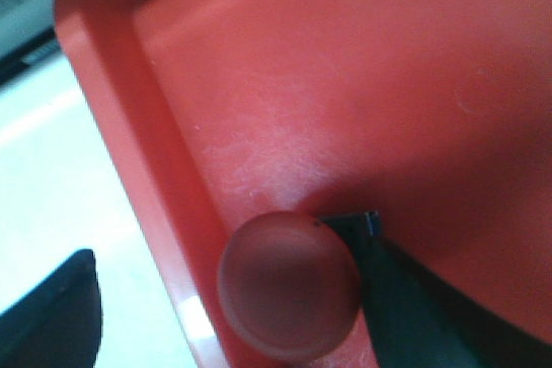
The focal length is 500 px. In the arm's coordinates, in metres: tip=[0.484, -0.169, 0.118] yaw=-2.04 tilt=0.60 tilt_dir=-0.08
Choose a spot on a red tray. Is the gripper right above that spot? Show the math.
Red tray: at (314, 63)
Going straight down, the gripper lands at: (244, 280)
Offset right in the image: about 0.013 m
Offset up in the image: about 0.083 m
Image right, in the arm's axes = (cos(yaw), sin(yaw)) = (cos(-2.04), sin(-2.04)) = (-0.452, -0.892)
Image up, in the arm's axes = (-sin(yaw), cos(yaw)) = (0.892, -0.452)
Move = offset right * image right + offset up * image up = 0.013 * (-0.452, -0.892) + 0.083 * (0.892, -0.452) = (0.068, -0.049) m
New position = tip + move = (0.484, -0.169) + (0.068, -0.049) = (0.552, -0.218) m
Distance to move = sqrt(0.068^2 + (-0.049)^2) = 0.084 m
Lined up (within 0.02 m)? 0.084 >= 0.02, so no
